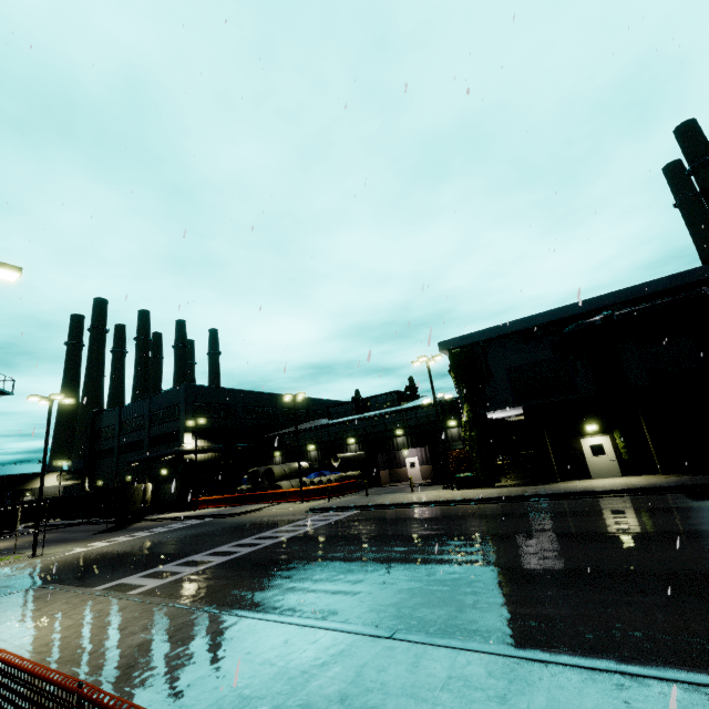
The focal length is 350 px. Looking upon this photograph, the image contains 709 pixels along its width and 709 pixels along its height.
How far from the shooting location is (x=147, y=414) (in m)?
47.9

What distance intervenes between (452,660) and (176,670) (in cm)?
457

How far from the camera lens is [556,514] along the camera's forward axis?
14.7 meters

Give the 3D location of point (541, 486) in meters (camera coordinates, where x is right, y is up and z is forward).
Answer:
(11.16, -7.92, 21.20)

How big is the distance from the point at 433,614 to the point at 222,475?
144ft

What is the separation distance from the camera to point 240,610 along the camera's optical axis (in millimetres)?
8141

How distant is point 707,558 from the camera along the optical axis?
823cm

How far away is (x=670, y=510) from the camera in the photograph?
13.0 meters

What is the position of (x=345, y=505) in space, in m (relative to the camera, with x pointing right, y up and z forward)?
(-0.66, -10.59, 24.83)

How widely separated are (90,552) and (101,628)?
17682 mm

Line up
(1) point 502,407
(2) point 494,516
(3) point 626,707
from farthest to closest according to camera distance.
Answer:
1. (1) point 502,407
2. (2) point 494,516
3. (3) point 626,707

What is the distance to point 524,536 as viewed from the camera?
39.7 ft

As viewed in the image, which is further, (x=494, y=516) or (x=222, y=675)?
(x=494, y=516)

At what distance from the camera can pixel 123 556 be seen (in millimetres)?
18625

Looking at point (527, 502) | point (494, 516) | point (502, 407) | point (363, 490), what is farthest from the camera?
point (363, 490)

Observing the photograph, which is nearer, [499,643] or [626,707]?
[626,707]

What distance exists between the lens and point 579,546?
10.3m

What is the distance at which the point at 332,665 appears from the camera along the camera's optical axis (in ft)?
18.0

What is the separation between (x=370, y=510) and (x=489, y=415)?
1245 centimetres

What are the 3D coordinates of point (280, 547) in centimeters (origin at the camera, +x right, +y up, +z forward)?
(-324, -850, 1559)

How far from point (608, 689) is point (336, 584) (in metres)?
7.17

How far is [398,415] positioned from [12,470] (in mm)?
76480

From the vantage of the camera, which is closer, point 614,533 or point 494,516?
point 614,533
